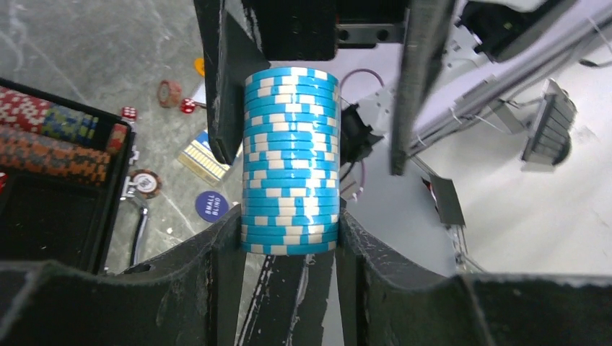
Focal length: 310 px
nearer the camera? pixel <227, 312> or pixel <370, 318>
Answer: pixel <370, 318>
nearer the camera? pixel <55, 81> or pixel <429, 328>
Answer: pixel <429, 328>
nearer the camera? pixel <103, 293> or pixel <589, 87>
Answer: pixel <103, 293>
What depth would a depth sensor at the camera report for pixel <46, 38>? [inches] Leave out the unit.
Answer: 16.2
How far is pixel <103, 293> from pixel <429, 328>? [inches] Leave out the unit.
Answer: 1.8
